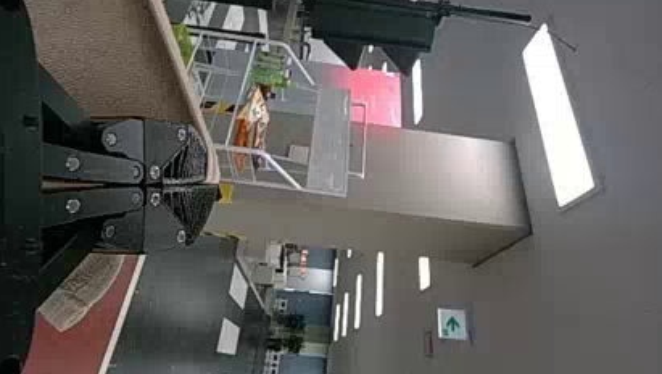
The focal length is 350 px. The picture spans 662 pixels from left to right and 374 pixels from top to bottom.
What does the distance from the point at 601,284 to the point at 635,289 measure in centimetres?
17.3

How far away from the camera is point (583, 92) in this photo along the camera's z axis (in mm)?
1892

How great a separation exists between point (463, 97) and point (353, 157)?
1.95m

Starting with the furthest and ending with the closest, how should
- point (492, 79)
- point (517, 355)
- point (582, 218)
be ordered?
point (492, 79)
point (517, 355)
point (582, 218)

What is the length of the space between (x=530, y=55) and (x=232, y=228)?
2.45 metres

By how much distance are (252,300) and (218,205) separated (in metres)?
6.86

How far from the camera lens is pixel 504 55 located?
285.6 cm

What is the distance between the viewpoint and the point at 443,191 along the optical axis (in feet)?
7.53

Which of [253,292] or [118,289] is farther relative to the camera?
[253,292]

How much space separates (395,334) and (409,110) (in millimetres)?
3463

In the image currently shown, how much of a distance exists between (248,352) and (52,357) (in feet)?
24.82

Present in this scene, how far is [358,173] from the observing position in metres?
2.22

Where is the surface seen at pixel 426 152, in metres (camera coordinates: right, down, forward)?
(0.663, -0.242, 2.434)

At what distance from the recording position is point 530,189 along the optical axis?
227.8 centimetres

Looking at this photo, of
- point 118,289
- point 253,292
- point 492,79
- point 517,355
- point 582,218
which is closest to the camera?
point 582,218

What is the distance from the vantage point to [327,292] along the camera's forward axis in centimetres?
1148.3

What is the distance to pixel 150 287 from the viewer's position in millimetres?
3102

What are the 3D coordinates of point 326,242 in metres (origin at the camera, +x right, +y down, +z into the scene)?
(-0.038, 0.436, 2.756)

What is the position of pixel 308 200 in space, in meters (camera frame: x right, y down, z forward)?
(-0.141, 0.085, 2.202)

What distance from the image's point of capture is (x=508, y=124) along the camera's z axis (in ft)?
8.77

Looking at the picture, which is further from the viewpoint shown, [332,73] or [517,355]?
[332,73]

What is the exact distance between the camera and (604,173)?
169.0 centimetres
